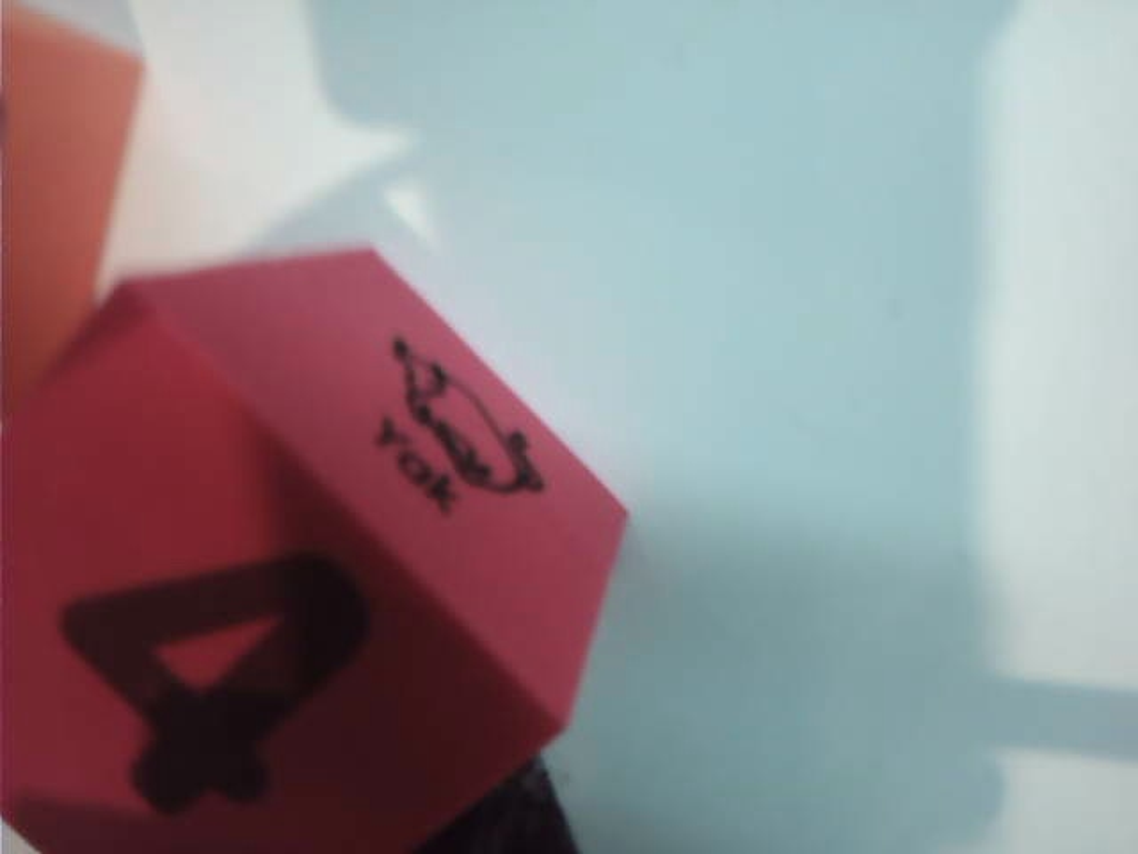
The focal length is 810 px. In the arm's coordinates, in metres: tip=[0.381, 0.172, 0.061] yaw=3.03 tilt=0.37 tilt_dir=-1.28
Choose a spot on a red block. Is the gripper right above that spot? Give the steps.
Red block: at (271, 449)
Going straight down, the gripper lands at: (548, 639)
Offset right in the image ≈ -0.013 m
Offset up in the image ≈ 0.040 m
Image right, in the arm's axes = (cos(yaw), sin(yaw)) = (cos(3.03), sin(3.03)) = (-0.994, 0.111)
Image up, in the arm's axes = (-sin(yaw), cos(yaw)) = (-0.111, -0.994)
Move = offset right × image right + offset up × image up = -0.013 × (-0.994, 0.111) + 0.040 × (-0.111, -0.994) = (0.008, -0.041) m
Target = tip + move = (0.381, 0.172) + (0.008, -0.041) = (0.389, 0.131) m
Distance to move = √(0.008² + (-0.041)²) = 0.042 m
Lined up (within 0.02 m)? 0.042 ≥ 0.02, so no
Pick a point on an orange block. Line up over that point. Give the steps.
Orange block: at (68, 84)
Going straight down, the gripper lands at: (548, 639)
Offset right in the image ≈ -0.055 m
Offset up in the image ≈ 0.074 m
Image right, in the arm's axes = (cos(yaw), sin(yaw)) = (cos(3.03), sin(3.03)) = (-0.994, 0.111)
Image up, in the arm's axes = (-sin(yaw), cos(yaw)) = (-0.111, -0.994)
Move = offset right × image right + offset up × image up = -0.055 × (-0.994, 0.111) + 0.074 × (-0.111, -0.994) = (0.046, -0.080) m
Target = tip + move = (0.381, 0.172) + (0.046, -0.080) = (0.427, 0.092) m
Distance to move = √(0.046² + (-0.080)²) = 0.092 m
Lined up before the move (within 0.02 m)? 0.092 ≥ 0.02, so no
